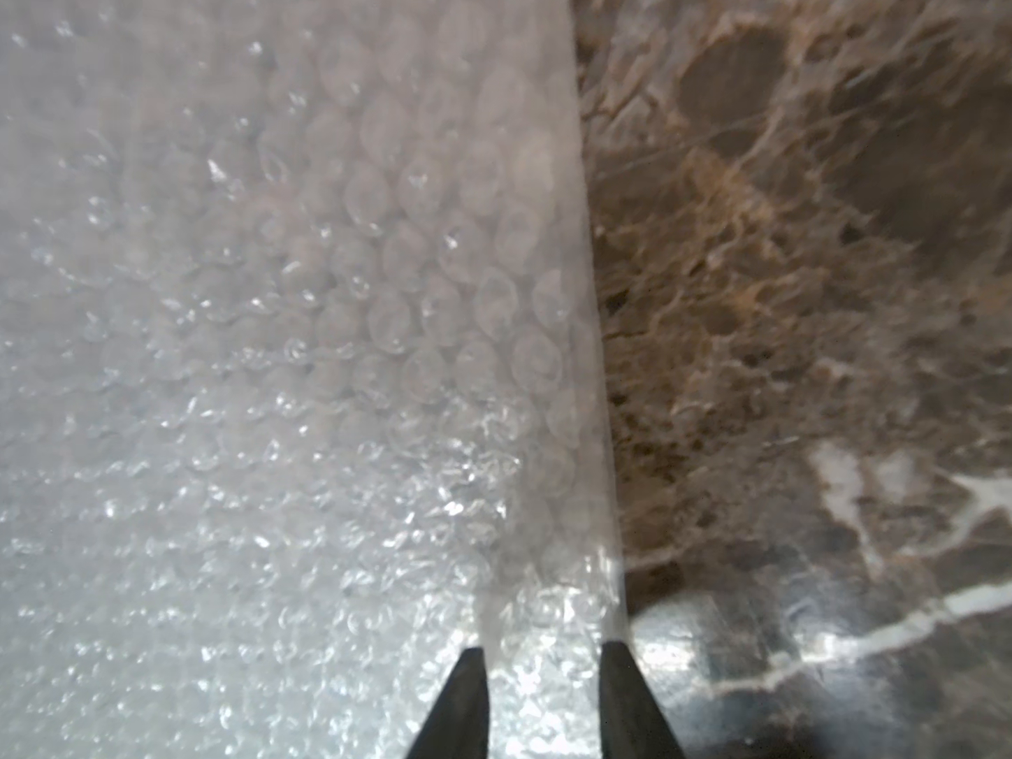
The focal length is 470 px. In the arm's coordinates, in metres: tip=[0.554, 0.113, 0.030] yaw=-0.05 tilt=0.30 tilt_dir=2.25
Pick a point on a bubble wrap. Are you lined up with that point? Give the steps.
Bubble wrap: at (244, 447)
Spot straight below the gripper: (554, 633)
Offset right in the picture ≈ -0.070 m
Offset up in the picture ≈ 0.038 m
Picture right, in the arm's axes = (cos(yaw), sin(yaw)) = (cos(-0.05), sin(-0.05)) = (0.999, -0.050)
Picture up, in the arm's axes = (-sin(yaw), cos(yaw)) = (0.050, 0.999)
Move = offset right × picture right + offset up × picture up = -0.070 × (0.999, -0.050) + 0.038 × (0.050, 0.999) = (-0.068, 0.041) m
New position = tip + move = (0.554, 0.113) + (-0.068, 0.041) = (0.486, 0.154) m
Distance to move = √((-0.068)² + 0.041²) = 0.079 m
Lined up (within 0.02 m)? 0.079 ≥ 0.02, so no
